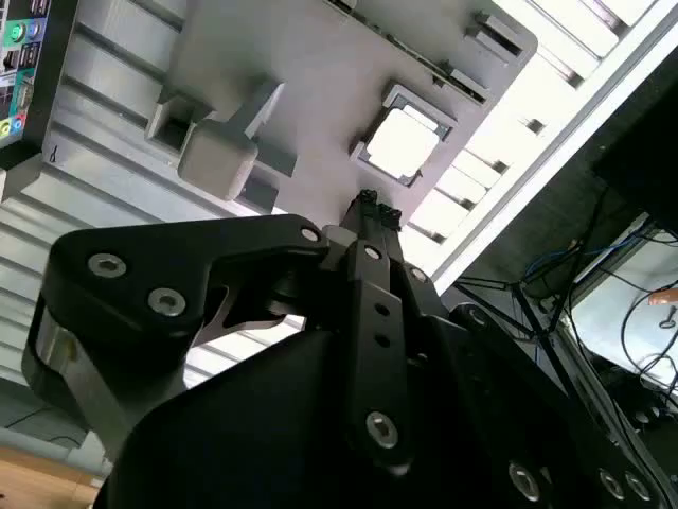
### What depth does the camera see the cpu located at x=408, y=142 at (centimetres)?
The depth is 31 cm.

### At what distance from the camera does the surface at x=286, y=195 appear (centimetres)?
Estimated at 35 cm.

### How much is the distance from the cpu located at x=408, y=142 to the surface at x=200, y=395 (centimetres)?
28 cm

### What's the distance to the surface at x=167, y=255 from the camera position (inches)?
Depth: 3 in.

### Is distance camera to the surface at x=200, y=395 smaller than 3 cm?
No

